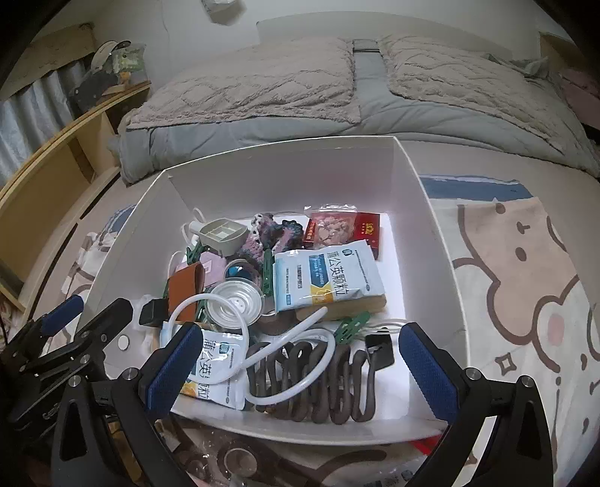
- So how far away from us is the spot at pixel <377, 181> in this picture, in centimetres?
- 26.1 cm.
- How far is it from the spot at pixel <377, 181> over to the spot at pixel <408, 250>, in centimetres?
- 10.1 cm.
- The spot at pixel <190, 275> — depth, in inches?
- 9.9 in.
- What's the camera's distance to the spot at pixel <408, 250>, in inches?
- 8.3 in.
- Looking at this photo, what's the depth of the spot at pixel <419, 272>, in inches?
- 7.0 in.
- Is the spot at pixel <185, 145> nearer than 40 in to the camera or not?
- Yes.
